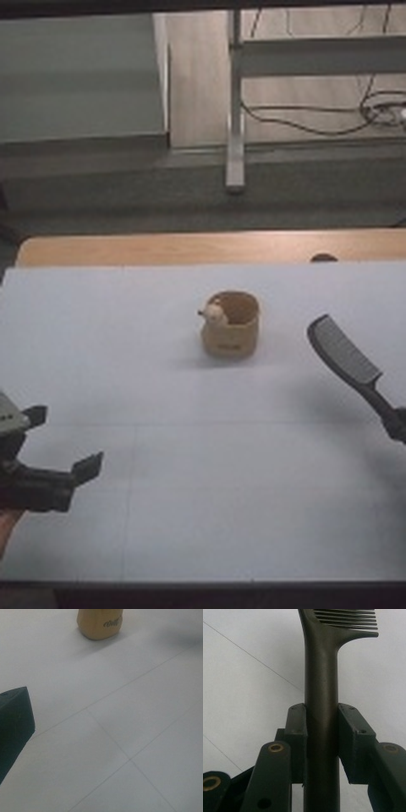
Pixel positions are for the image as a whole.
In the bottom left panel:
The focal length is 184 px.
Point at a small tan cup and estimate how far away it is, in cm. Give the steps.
Position in the image: (99, 623)
Opposite edges: (78, 624), (121, 624)
Size in pixels = 121 - 78 = 43 px
Physical size ~ 7.9 cm
Depth = focal length * physical size / size in pixels = 184 * 7.9 / 43 = 33.8 cm
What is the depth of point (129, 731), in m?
0.246
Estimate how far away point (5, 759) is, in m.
0.068
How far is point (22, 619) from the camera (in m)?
0.351
